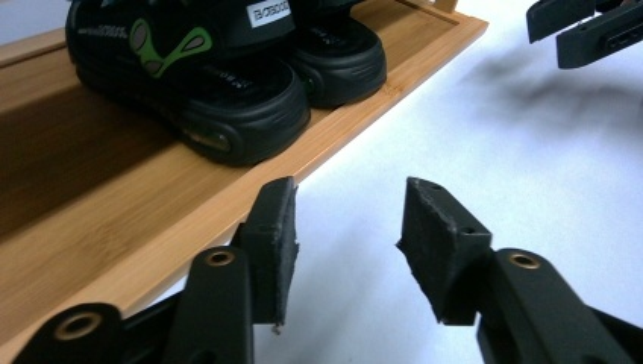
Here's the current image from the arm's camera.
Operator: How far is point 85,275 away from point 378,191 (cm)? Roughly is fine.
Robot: 15 centimetres.
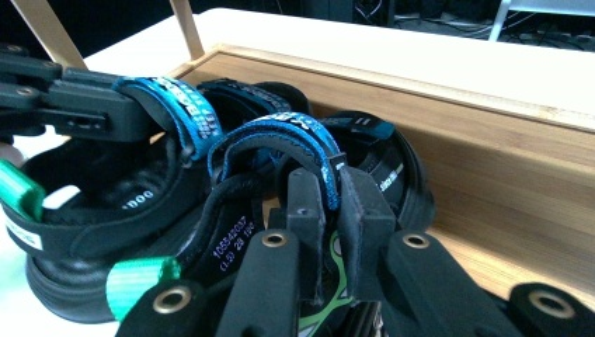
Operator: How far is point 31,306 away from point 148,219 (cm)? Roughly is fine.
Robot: 14 centimetres.
